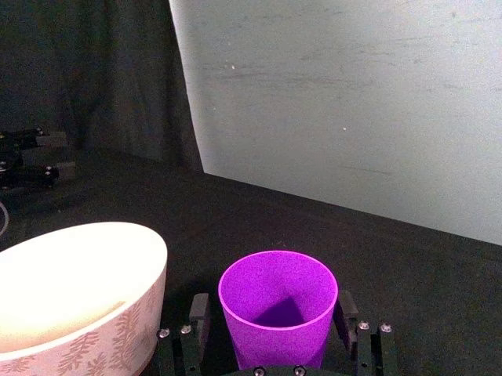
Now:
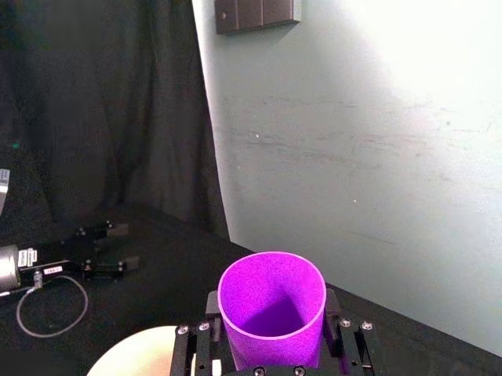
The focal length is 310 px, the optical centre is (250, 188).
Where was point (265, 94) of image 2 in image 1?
[240, 14]
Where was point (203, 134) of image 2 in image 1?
[171, 67]
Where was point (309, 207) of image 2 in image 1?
[293, 143]
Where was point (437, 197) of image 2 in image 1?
[438, 110]
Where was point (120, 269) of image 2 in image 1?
[47, 173]
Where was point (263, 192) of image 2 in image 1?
[242, 133]
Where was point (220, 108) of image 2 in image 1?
[191, 40]
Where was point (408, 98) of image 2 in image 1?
out of view
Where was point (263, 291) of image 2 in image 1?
moved
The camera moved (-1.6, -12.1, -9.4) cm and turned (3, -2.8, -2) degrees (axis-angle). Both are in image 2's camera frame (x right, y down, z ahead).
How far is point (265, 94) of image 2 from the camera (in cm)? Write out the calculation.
Match in image 1: (240, 14)
Lens distortion: small
Without the rotation = (240, 14) rotated by (-3, 2.8, 2) degrees = (261, 35)
Shift in y = 35 - 94 = -59 px
Pixels from centre = 35 - 188 = -153 px
Depth = (focal length × move down - pixels from centre × move ahead) / shift = (310 × (-12.1) - (-153) × (-9.4)) / (-59) = (-3751 - 1438.2) / (-59) = -5189.2 / (-59) = 88.0 cm
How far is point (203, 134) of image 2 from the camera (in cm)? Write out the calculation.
Match in image 1: (171, 67)
Lens distortion: small
Without the rotation = (171, 67) rotated by (-3, 2.8, 2) degrees = (192, 84)
Shift in y = 84 - 134 = -50 px
Pixels from centre = 84 - 188 = -104 px
Depth = (focal length × move down - pixels from centre × move ahead) / shift = (310 × (-12.1) - (-104) × (-9.4)) / (-50) = (-3751 - 977.6) / (-50) = -4728.6 / (-50) = 94.6 cm
